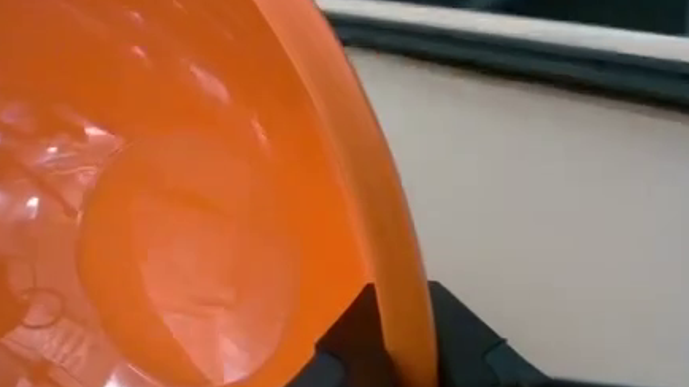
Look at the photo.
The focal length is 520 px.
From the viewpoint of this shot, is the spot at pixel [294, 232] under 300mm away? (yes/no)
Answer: Yes
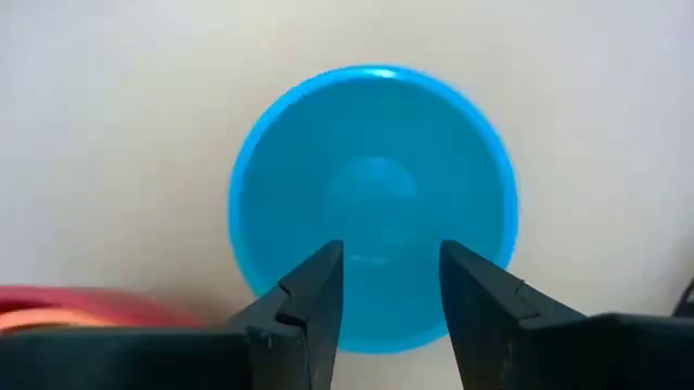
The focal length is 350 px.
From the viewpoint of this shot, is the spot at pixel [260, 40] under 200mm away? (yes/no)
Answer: No
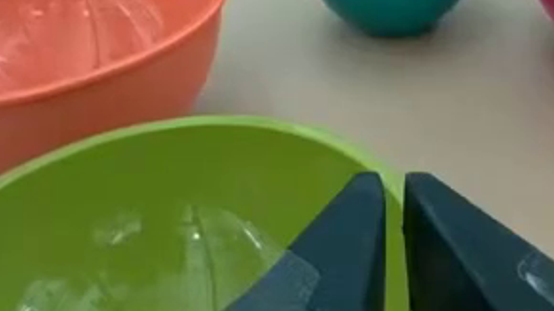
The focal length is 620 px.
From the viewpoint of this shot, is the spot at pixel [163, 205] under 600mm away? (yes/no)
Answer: Yes
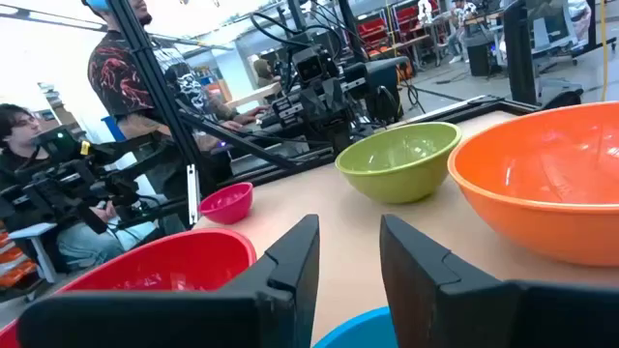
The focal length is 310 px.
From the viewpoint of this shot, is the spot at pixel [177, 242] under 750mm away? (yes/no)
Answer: Yes
